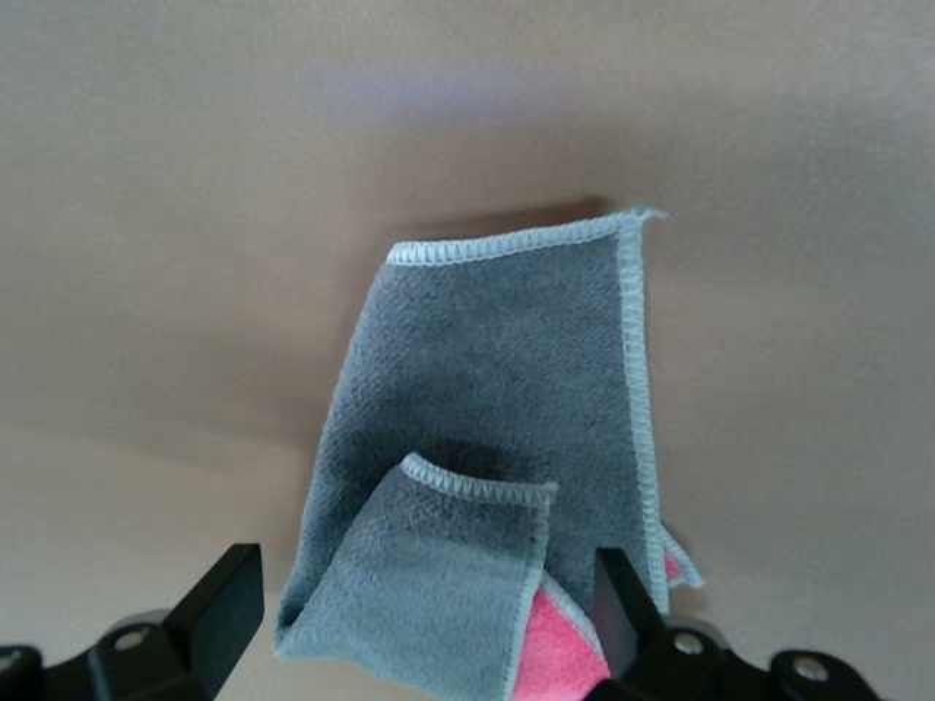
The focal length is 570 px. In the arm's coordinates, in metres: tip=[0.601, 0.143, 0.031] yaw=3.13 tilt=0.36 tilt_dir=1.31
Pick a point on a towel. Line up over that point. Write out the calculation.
Towel: pixel (485, 451)
Going straight down, the gripper lands at: (436, 544)
Error right in the picture ≈ 0.013 m
Error up in the picture ≈ 0.018 m
Picture right, in the arm's axes = (cos(yaw), sin(yaw)) = (cos(3.13), sin(3.13)) = (-1.000, 0.012)
Picture up, in the arm's axes = (-sin(yaw), cos(yaw)) = (-0.012, -1.000)
Move = error right × picture right + error up × picture up = 0.013 × (-1.000, 0.012) + 0.018 × (-0.012, -1.000) = (-0.013, -0.018) m
Goal = tip + move = (0.601, 0.143) + (-0.013, -0.018) = (0.588, 0.125) m
Distance to move = √((-0.013)² + (-0.018)²) = 0.022 m
Lined up to begin with (within 0.02 m)? 0.022 ≥ 0.02, so no
